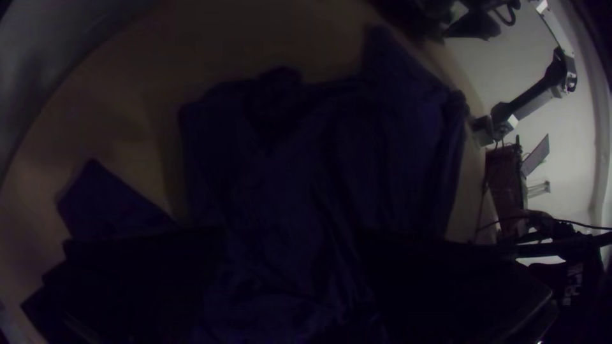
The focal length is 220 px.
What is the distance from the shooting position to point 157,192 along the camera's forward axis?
6.99 inches

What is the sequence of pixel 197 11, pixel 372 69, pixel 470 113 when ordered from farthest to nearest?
1. pixel 470 113
2. pixel 372 69
3. pixel 197 11

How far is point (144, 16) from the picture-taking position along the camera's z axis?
187 mm

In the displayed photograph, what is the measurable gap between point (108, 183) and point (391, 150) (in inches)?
12.62

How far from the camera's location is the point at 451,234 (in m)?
0.336

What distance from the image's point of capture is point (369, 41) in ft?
1.082

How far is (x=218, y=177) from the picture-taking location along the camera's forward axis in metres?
0.176

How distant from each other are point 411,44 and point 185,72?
1.626ft

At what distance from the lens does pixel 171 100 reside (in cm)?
19.4

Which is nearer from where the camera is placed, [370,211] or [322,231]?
[322,231]

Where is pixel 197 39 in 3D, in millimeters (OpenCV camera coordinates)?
(-113, -166, 213)

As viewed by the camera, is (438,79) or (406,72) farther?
(438,79)

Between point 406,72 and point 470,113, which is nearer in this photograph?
point 406,72

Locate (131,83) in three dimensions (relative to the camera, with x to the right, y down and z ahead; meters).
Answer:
(-0.173, -0.102, 0.178)

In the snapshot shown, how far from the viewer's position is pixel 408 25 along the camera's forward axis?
14.87 inches

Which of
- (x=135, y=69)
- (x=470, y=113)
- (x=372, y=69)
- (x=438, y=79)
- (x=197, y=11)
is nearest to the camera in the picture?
(x=135, y=69)

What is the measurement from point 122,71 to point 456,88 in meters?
0.749

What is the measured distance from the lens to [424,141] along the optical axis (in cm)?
30.3

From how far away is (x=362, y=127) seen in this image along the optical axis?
245mm

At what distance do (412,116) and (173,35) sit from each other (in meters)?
0.356

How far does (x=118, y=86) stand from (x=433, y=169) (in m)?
0.447

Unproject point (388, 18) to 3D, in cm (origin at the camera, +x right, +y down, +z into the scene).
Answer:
(23.5, -37.8, 38.8)

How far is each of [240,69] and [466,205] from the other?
515mm
